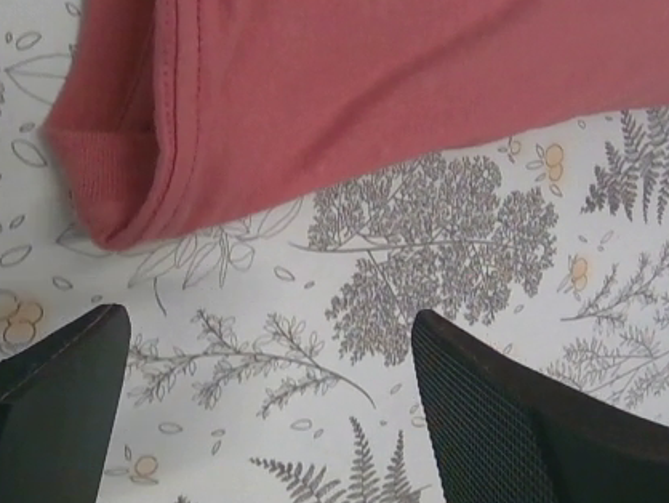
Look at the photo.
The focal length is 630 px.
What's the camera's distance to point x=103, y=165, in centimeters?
around 15.3 centimeters

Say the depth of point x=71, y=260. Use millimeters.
around 169 millimeters

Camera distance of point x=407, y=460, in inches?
around 10.5 inches

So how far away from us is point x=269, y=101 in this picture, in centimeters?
around 17.2 centimeters

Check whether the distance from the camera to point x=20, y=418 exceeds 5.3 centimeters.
yes

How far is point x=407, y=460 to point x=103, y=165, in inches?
around 7.1 inches

